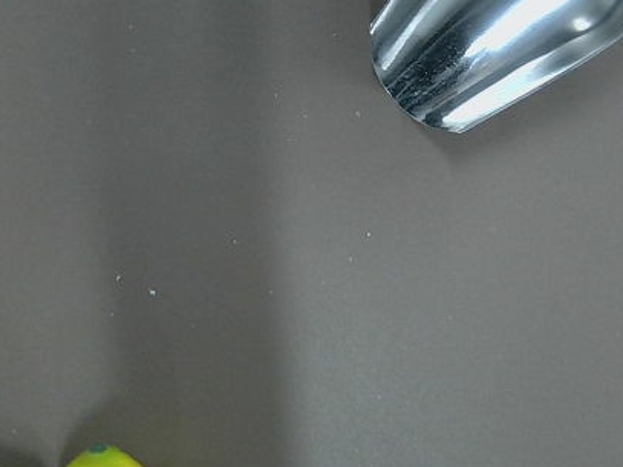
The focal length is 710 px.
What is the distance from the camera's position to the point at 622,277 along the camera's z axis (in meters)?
0.364

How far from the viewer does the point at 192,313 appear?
1.272 ft

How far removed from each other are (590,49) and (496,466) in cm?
22.3

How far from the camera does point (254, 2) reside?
36.2 cm

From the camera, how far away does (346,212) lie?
14.68 inches

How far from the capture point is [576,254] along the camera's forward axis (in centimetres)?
36.5

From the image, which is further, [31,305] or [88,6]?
[31,305]

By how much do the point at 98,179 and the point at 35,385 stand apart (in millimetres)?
116

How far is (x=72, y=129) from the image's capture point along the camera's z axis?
38.0 centimetres

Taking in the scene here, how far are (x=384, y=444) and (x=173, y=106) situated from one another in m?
0.212

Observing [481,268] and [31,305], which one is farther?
[31,305]

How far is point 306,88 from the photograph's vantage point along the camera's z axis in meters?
0.366

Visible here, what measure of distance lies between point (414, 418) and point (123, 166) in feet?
0.671

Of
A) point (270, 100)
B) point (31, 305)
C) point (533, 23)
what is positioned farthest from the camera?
point (31, 305)

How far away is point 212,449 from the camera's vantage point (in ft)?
1.302

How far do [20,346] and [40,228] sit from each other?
0.065 metres

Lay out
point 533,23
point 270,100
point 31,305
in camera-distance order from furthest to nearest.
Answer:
point 31,305 → point 270,100 → point 533,23

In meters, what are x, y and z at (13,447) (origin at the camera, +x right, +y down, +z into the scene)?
(-0.160, 0.115, 0.406)

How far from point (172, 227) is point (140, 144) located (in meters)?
0.047

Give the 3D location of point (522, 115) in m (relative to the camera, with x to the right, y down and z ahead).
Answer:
(0.110, -0.061, 0.357)

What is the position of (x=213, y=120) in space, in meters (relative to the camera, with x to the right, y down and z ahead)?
(-0.051, -0.059, 0.373)

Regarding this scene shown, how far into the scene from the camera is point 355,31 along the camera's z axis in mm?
360
